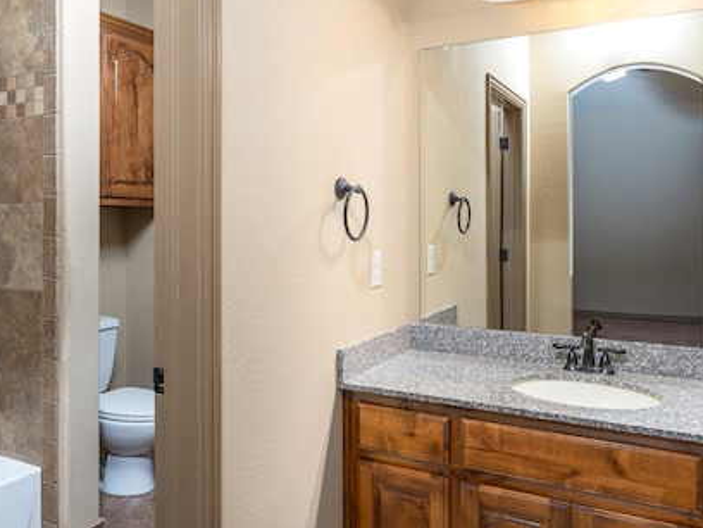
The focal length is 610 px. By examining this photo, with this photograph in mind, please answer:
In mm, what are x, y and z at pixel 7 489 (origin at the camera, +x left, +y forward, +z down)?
(1153, 2045, 751)

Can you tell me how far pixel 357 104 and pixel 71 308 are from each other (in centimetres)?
120

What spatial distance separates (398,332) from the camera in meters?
2.17

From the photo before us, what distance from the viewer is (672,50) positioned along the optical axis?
6.11ft

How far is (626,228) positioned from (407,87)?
88 centimetres

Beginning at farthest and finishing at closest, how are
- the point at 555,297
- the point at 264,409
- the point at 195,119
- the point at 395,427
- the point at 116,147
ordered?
the point at 116,147, the point at 555,297, the point at 395,427, the point at 264,409, the point at 195,119

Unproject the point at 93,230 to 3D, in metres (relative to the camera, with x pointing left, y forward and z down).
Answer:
(0.92, 2.15, -0.12)

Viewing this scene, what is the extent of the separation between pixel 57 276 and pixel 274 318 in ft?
3.24

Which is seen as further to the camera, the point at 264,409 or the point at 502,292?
the point at 502,292

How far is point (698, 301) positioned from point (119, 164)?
8.13 ft

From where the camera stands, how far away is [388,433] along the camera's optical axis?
177 centimetres

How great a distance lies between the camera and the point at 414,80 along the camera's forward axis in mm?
2210

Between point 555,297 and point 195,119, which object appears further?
point 555,297

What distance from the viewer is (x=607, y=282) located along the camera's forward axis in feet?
6.66

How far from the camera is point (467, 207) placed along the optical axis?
2.19m

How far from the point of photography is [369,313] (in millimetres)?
1984

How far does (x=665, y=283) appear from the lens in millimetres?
1958

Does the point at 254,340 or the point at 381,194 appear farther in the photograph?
the point at 381,194

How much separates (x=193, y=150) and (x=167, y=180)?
0.09 m

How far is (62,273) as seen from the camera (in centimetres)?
205

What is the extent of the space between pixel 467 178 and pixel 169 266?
1232 mm

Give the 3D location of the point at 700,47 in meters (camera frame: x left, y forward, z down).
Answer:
(-1.03, 1.83, -0.64)

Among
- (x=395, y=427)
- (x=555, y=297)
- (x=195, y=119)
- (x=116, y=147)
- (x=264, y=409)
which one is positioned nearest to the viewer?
(x=195, y=119)
